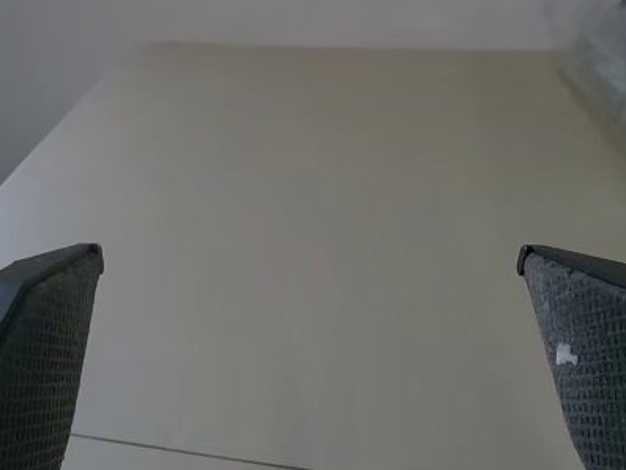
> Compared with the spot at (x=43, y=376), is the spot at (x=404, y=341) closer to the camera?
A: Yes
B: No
B: No
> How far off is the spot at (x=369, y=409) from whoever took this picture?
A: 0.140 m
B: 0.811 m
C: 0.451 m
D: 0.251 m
D: 0.251 m
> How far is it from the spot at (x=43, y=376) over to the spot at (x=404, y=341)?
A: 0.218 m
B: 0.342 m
A: 0.218 m
